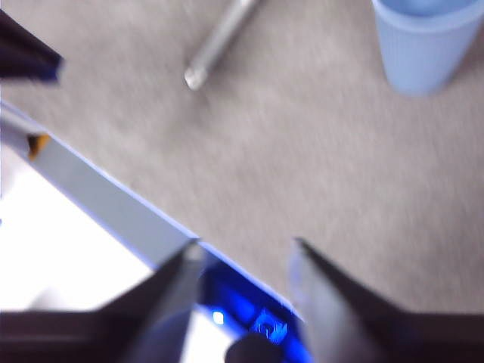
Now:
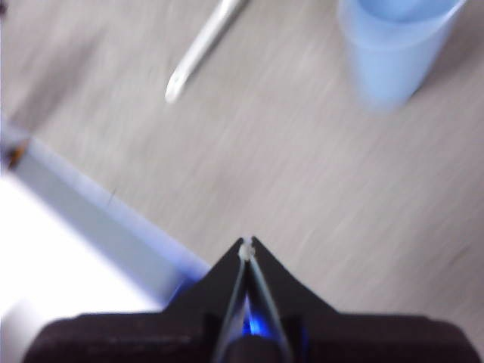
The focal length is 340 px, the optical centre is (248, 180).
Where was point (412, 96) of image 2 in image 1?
[439, 89]
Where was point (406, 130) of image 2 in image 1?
[433, 124]
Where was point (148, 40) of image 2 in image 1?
[166, 34]
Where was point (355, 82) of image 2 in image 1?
[379, 75]
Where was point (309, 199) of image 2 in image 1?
[331, 194]
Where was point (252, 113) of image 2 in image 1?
[272, 107]
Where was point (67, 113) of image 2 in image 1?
[85, 107]
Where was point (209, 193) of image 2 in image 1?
[227, 187]
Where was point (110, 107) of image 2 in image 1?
[127, 101]
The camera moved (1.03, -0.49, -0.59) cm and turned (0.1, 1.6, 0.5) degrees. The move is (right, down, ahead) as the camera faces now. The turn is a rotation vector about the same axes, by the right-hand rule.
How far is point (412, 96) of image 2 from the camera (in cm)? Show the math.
In image 1: (439, 89)
Lens distortion: small
With the camera's turn undone = (439, 89) rotated by (-0.1, -1.6, -0.5) degrees = (426, 89)
Shift in x = 426 - 412 = 14 px
Pixels from centre = 426 - 248 = 178 px
Depth = (focal length * move right - pixels from centre * move ahead) / shift = (340 * 1.03 - 178 * (-0.59)) / 14 = (350.2 - (-105.02)) / 14 = 455.22 / 14 = 32.5 cm
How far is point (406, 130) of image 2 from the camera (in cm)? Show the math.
In image 1: (433, 124)
Lens distortion: small
With the camera's turn undone = (433, 124) rotated by (-0.1, -1.6, -0.5) degrees = (420, 124)
Shift in x = 420 - 406 = 14 px
Pixels from centre = 420 - 248 = 172 px
Depth = (focal length * move right - pixels from centre * move ahead) / shift = (340 * 1.03 - 172 * (-0.59)) / 14 = (350.2 - (-101.48)) / 14 = 451.68 / 14 = 32.3 cm
